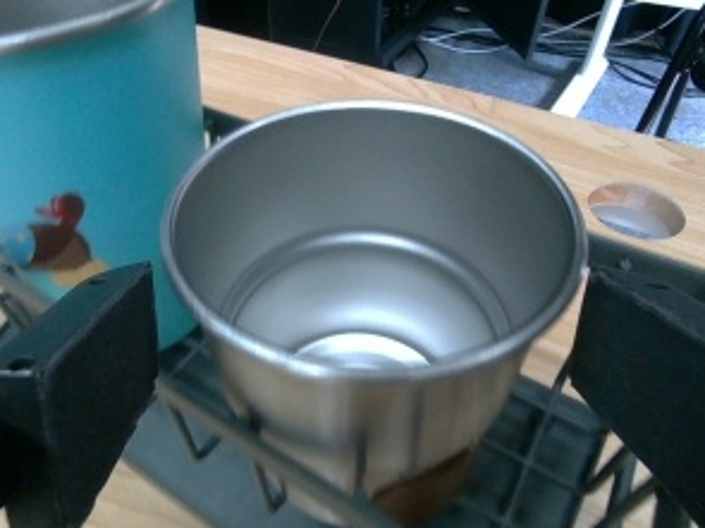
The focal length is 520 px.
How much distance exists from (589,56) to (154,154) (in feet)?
5.957

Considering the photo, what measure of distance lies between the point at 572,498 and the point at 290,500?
8.6 cm

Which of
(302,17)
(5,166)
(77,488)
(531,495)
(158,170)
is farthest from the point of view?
(302,17)

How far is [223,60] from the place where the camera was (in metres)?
0.442

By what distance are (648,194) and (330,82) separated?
237mm

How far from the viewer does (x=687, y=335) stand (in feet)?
0.230

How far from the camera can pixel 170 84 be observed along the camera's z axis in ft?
0.387

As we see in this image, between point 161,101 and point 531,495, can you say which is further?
point 531,495

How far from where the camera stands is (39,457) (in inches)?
2.31

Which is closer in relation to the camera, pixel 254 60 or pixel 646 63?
pixel 254 60

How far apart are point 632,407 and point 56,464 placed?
80 mm

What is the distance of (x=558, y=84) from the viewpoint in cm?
171.1

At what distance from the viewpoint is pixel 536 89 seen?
168.7cm

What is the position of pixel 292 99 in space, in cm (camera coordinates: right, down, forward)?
(-4.6, -12.5, 39.3)

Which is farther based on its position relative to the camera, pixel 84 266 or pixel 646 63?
pixel 646 63

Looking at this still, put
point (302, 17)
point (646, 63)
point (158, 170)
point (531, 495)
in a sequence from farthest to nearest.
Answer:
1. point (646, 63)
2. point (302, 17)
3. point (531, 495)
4. point (158, 170)

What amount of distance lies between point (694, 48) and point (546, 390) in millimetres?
929

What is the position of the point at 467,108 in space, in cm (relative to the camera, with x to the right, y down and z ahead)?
(8.2, -11.3, 38.4)

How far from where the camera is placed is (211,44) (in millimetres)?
465

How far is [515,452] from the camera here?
0.546ft

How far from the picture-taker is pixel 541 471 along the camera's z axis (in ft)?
0.531

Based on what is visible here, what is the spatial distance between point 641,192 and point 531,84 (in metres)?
1.540

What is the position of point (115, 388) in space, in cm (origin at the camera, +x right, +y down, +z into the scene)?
(-3.4, 1.8, 7.3)
